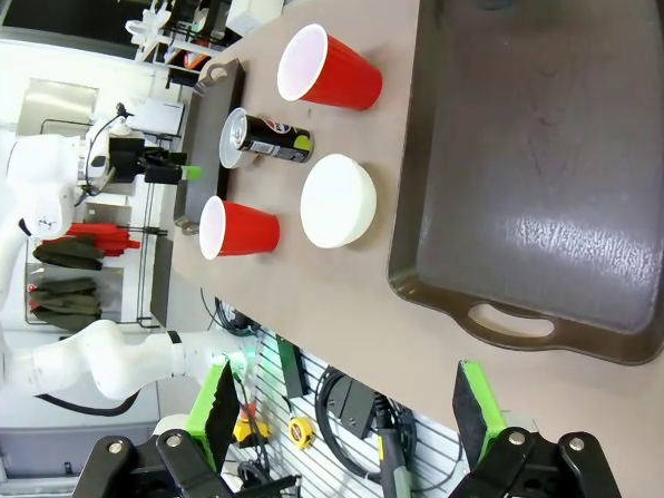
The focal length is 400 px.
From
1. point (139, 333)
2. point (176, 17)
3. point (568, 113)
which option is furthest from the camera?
point (139, 333)

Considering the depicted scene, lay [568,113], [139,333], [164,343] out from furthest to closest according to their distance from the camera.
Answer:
[139,333], [164,343], [568,113]

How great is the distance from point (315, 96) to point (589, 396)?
1.360 feet

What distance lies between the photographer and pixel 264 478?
2.774ft

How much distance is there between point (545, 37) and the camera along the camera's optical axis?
31.1 cm

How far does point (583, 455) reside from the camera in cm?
7.7

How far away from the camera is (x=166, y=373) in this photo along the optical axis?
880mm

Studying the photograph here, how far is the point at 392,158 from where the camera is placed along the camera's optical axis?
18.33 inches

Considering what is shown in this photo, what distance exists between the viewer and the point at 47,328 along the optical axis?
336.6 cm

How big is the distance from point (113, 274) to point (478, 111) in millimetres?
4308

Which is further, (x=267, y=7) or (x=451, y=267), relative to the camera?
(x=267, y=7)

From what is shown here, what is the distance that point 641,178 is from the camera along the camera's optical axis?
25.0cm

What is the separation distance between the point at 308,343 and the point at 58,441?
15.015 ft

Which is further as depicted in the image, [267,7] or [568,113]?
[267,7]

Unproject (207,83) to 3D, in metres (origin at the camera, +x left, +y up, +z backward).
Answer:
(0.314, 0.419, -0.931)

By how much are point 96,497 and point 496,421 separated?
102mm

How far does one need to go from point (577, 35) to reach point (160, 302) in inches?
169.56

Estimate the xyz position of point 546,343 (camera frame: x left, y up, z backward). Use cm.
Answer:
(-17.2, -7.5, -28.7)

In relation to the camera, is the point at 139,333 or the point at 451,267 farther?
the point at 139,333

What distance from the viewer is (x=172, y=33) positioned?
2393mm

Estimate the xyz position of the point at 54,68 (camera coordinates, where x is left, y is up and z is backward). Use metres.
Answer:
(2.614, 1.705, -2.900)

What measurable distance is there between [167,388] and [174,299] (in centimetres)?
101.1

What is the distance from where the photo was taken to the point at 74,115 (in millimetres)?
3147
